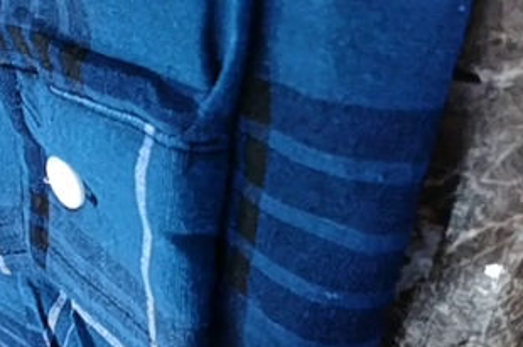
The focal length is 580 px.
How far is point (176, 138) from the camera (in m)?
0.083
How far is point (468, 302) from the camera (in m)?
0.085
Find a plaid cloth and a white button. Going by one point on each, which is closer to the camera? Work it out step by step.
Plaid cloth: at (235, 74), depth ≈ 7.8 cm
White button: at (66, 184), depth ≈ 11.5 cm
Compare the depths: 7.8 < 11.5
Closer: plaid cloth
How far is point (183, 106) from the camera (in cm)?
8.3
